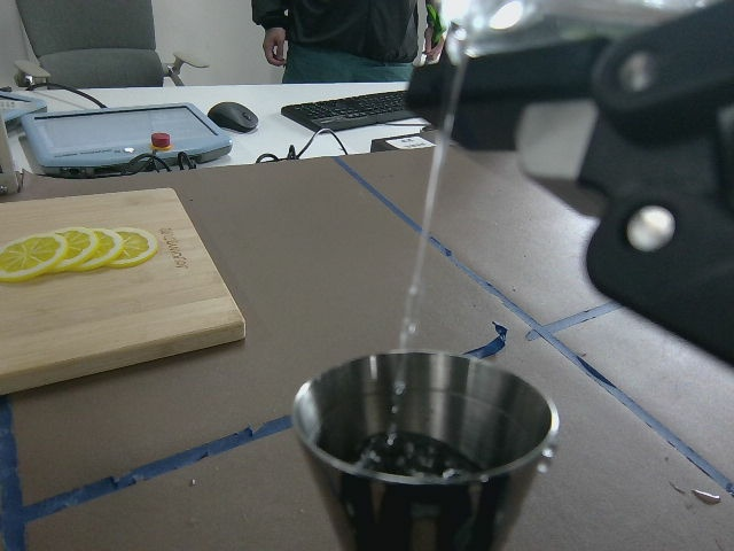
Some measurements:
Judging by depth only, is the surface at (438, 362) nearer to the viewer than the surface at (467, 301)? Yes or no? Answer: Yes.
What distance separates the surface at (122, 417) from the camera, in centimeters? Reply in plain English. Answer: 33.3 cm or so.
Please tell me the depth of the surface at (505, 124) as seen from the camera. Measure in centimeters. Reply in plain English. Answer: Close to 10.4 cm.
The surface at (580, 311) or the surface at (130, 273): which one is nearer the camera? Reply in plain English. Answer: The surface at (130, 273), I think.
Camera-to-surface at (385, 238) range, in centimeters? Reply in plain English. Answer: Roughly 56.5 cm.
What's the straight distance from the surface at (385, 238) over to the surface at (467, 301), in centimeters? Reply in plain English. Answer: About 12.3 cm apart.
